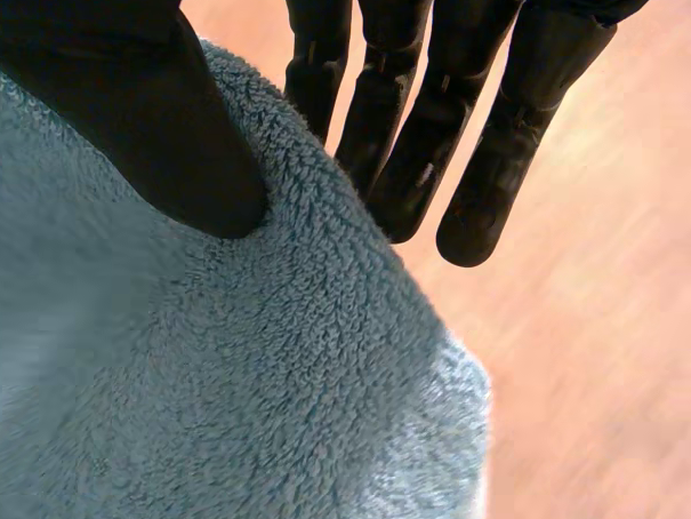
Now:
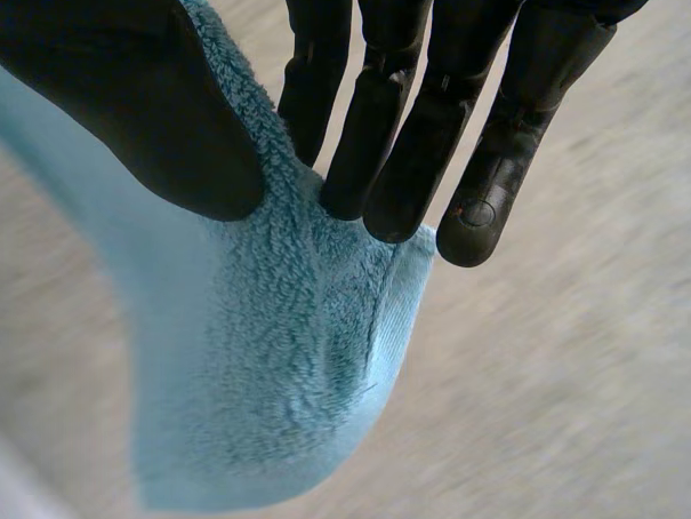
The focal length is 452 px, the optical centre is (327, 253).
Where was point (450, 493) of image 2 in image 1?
out of view
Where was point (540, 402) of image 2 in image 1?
out of view
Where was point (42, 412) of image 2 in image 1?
out of view
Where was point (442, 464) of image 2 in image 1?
out of view
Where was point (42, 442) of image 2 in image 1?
out of view
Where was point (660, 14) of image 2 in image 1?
out of view
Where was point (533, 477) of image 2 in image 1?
out of view
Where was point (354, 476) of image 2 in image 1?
out of view
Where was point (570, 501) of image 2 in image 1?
out of view
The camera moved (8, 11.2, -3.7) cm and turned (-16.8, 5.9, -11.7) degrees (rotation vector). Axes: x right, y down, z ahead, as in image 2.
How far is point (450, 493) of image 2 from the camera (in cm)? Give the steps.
In image 1: out of view, so can't triangulate
Depth ≈ 59.4 cm
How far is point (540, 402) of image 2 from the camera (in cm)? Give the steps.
In image 1: out of view, so can't triangulate
Depth ≈ 61.4 cm
